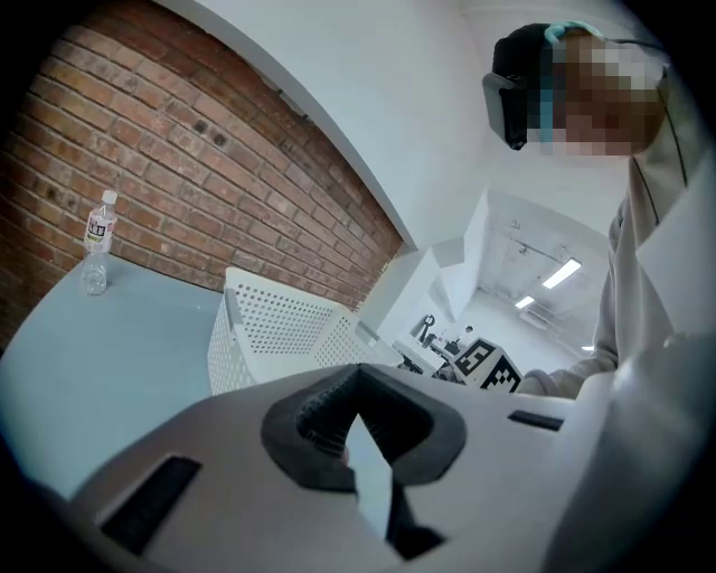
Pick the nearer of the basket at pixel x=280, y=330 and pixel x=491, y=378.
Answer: Pixel x=491, y=378.
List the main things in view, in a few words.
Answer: Bottle, white basket, table, brick wall, person, gripper
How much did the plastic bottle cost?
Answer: I can't tell the bottle's price from the photo.
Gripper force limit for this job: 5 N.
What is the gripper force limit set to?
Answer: The gripper force limit is 5 N.
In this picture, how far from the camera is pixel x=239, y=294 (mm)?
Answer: Approx. 300 mm.
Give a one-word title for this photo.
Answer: Workspace
